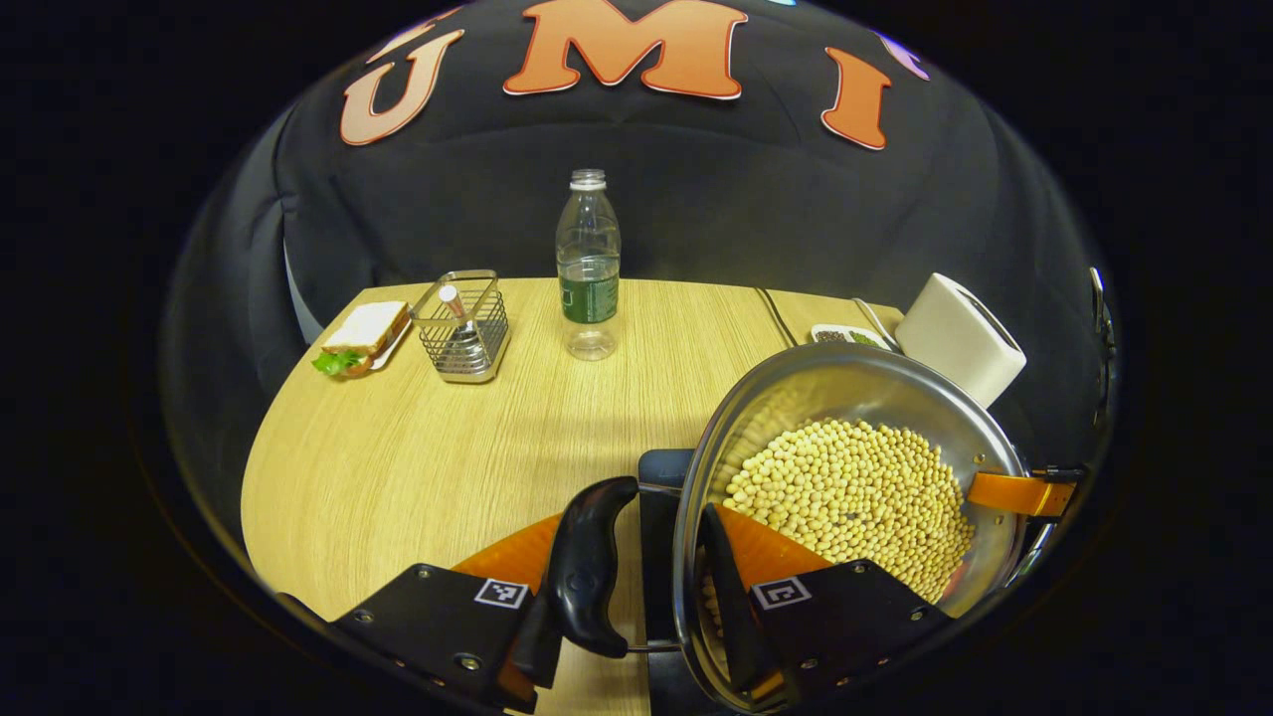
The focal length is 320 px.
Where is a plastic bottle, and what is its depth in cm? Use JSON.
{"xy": [590, 225], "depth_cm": 22.8}
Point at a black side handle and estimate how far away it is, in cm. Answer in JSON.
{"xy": [581, 575], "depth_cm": 7.7}
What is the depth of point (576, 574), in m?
0.077
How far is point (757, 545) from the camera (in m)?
0.092
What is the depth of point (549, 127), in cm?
31.7
